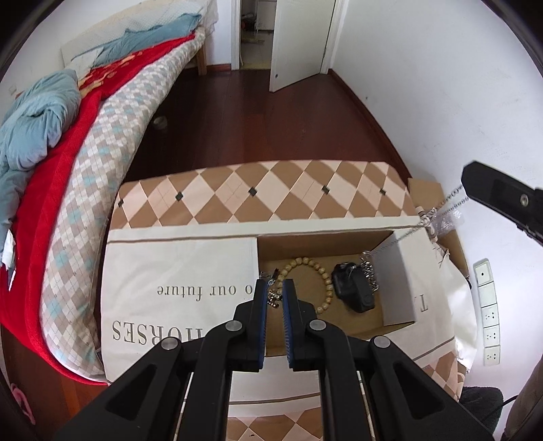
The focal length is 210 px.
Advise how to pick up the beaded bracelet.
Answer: Grip the beads gently and lift slowly.
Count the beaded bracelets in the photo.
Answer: One
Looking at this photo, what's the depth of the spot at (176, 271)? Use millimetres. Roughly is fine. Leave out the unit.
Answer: 258
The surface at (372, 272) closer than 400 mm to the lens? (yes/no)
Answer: yes
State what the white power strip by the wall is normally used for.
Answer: It is used to plug several electrical devices into one power source.
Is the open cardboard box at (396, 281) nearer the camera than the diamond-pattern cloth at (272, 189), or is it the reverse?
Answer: open cardboard box
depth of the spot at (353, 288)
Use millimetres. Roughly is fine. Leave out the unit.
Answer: 223
